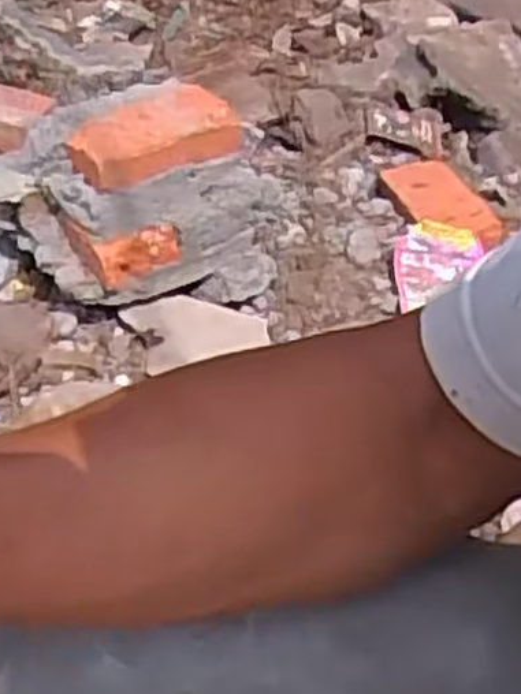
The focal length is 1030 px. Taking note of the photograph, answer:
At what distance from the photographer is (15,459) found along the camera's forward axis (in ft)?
0.991

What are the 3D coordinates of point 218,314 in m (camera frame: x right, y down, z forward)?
(-0.041, -0.031, 0.988)

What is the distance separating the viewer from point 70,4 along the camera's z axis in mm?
1512

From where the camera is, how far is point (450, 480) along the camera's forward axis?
36.1cm

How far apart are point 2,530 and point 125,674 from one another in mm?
77

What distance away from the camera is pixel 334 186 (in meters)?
1.208

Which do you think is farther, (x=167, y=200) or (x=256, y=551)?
(x=167, y=200)

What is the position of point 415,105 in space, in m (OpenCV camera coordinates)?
(0.207, -0.324, 1.377)

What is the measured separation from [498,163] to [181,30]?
510 millimetres

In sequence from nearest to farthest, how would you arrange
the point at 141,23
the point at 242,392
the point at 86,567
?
the point at 86,567, the point at 242,392, the point at 141,23

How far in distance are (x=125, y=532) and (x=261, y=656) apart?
0.073m

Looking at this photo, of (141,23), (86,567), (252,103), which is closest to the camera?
(86,567)

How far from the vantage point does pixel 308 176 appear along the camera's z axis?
4.021 ft

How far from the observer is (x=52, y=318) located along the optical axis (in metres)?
0.999

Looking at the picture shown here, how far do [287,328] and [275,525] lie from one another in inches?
27.20

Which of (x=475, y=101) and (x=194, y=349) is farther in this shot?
(x=475, y=101)

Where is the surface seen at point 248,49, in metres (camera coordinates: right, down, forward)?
(-0.017, -0.429, 1.454)

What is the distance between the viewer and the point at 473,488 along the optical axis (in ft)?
1.209

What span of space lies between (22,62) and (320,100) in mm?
409

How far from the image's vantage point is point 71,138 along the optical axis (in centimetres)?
93.3

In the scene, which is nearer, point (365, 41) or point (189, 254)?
point (189, 254)

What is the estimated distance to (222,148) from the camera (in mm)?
970

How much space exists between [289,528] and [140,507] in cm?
4.8
